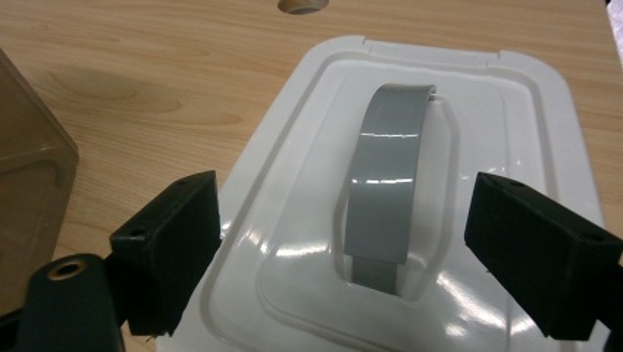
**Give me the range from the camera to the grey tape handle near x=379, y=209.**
122 mm.

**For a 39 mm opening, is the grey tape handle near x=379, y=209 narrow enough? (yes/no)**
Yes.

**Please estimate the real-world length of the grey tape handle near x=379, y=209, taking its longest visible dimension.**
93 mm.

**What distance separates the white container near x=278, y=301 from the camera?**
138 mm.

